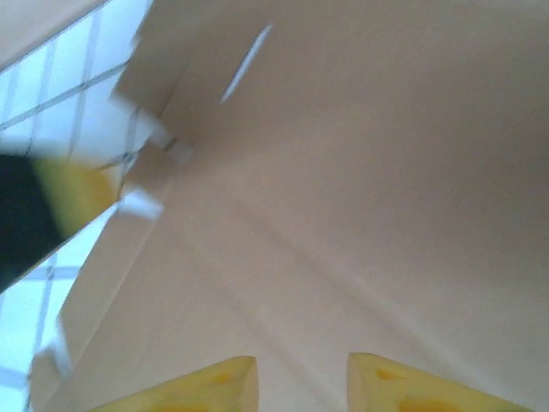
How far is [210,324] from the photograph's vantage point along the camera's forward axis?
26.1 cm

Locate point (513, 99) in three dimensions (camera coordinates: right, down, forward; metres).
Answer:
(0.111, -0.050, 0.186)

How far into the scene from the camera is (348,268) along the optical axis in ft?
0.70

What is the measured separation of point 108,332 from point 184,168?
142 mm

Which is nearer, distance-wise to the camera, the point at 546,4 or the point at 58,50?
the point at 546,4

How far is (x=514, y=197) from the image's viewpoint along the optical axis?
175 mm

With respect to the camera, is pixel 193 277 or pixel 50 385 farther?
pixel 50 385

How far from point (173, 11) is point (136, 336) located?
28.2cm

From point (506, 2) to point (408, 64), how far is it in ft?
0.17

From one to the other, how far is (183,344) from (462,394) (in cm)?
23.2

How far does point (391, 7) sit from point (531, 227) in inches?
5.88

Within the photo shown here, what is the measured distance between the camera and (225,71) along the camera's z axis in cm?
31.5

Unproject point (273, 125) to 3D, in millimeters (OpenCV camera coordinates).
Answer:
(0, -53, 272)

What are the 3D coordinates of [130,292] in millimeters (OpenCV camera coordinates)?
(-111, 67, 318)

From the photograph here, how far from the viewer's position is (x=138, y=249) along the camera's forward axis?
32.5cm

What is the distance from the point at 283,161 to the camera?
25.9 cm

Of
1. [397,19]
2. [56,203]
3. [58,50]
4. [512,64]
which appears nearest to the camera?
[56,203]

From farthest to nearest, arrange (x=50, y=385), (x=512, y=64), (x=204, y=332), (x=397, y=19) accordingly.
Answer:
1. (x=50, y=385)
2. (x=204, y=332)
3. (x=397, y=19)
4. (x=512, y=64)

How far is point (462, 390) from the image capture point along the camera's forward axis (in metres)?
0.07

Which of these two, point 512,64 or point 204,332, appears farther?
point 204,332

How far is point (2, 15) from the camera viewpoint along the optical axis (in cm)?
56.5

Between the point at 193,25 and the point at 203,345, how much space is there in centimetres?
26.1

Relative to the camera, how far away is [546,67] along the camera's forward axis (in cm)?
18.1
